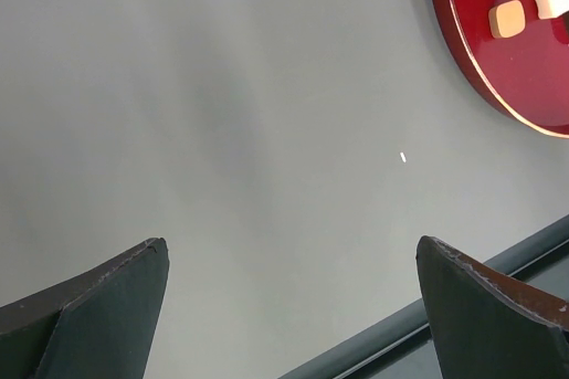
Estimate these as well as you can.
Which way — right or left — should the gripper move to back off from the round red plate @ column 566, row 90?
left
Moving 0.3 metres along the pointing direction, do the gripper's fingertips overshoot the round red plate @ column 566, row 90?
yes
